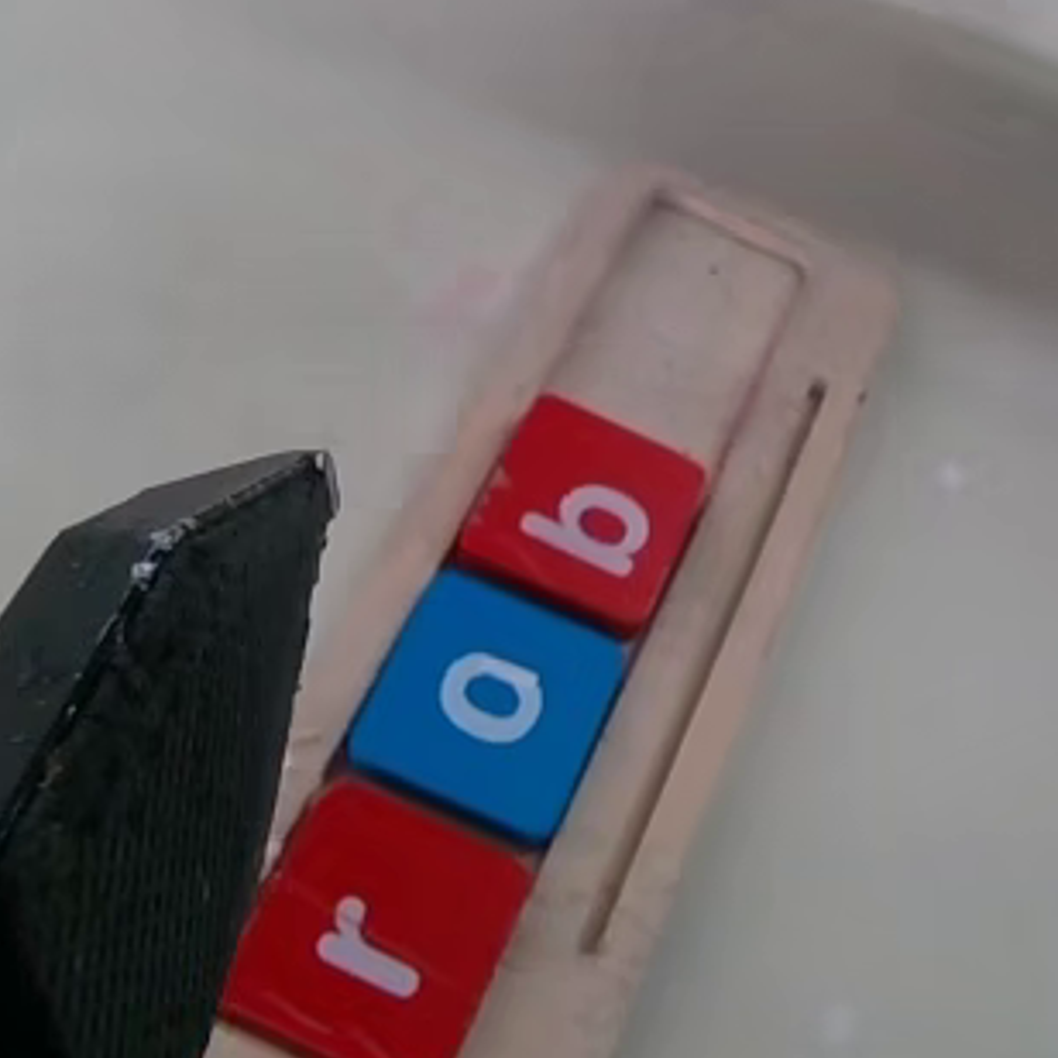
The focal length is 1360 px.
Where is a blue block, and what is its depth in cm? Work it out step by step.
Position in the image: (489, 705)
Opposite edges: (388, 659), (591, 751)
Apparent size = sqrt((591 - 388)**2 + (751 - 659)**2) = 223 px
Actual size ~ 3.2 cm
Distance = focal length * actual size / apparent size = 1360 * 3.2 / 223 = 19.5 cm
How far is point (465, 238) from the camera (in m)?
0.243
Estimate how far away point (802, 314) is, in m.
0.247
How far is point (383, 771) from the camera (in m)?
0.184
